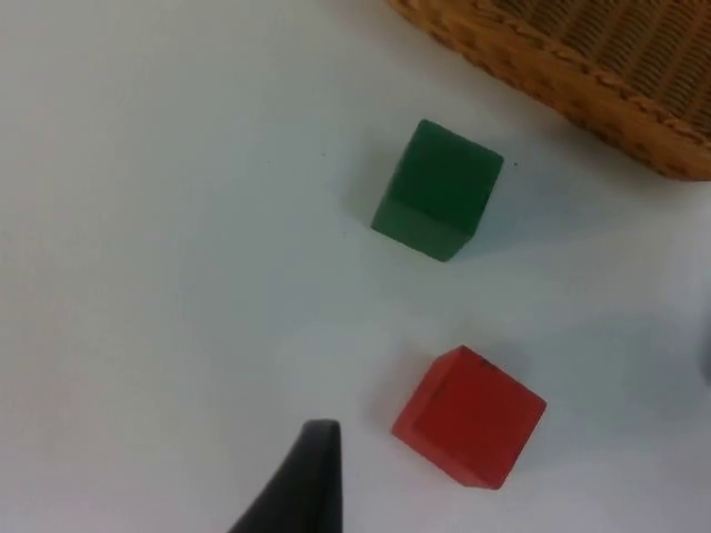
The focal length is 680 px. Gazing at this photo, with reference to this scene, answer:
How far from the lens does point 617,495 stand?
36.8 cm

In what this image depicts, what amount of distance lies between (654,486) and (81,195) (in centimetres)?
34.4

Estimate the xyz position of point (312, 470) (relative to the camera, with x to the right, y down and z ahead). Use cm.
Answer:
(-0.7, 2.6, 9.5)

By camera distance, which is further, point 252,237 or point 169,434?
point 252,237

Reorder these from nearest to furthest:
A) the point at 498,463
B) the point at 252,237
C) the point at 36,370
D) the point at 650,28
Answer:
1. the point at 498,463
2. the point at 36,370
3. the point at 252,237
4. the point at 650,28

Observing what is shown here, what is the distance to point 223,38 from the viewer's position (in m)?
0.40

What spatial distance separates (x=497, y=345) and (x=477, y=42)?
17.2 centimetres

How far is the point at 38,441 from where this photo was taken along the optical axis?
328mm

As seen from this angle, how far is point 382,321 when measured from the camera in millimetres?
372

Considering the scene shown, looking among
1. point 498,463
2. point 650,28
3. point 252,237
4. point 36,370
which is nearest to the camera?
point 498,463

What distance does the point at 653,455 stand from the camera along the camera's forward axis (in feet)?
1.24

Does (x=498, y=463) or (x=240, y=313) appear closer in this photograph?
(x=498, y=463)

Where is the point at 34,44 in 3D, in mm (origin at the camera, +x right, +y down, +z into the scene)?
(-180, -130, 381)

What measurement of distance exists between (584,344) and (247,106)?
0.24 meters

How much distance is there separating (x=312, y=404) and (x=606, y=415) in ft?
0.53

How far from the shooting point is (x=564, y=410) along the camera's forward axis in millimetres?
376

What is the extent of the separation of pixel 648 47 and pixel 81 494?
41.7 centimetres

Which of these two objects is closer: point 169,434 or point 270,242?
point 169,434

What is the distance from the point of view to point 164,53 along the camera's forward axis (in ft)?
1.29

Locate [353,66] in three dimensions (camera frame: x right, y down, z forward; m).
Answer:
(-0.004, -0.128, 0.411)

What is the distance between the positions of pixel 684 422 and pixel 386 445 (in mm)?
171

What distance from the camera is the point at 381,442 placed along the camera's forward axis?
1.162 feet

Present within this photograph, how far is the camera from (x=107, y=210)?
1.191 feet
